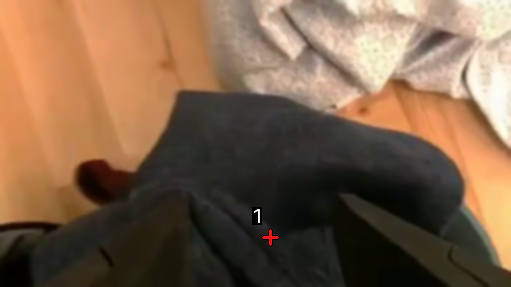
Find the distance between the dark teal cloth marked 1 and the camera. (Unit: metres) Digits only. 0.11
